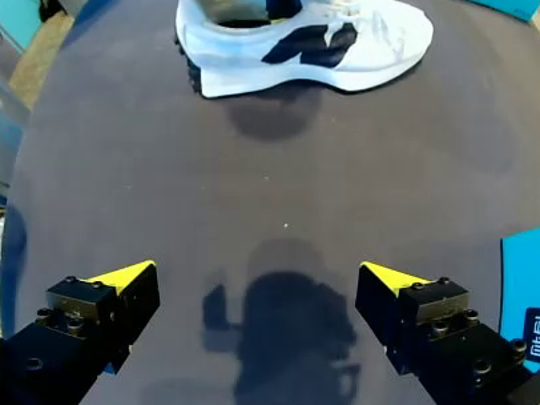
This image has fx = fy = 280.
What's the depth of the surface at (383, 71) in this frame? 25.6 cm
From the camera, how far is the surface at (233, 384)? 22.4 cm
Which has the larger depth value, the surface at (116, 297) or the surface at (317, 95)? the surface at (317, 95)
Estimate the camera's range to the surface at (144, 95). 29.7 cm
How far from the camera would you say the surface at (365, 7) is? 20.2 cm
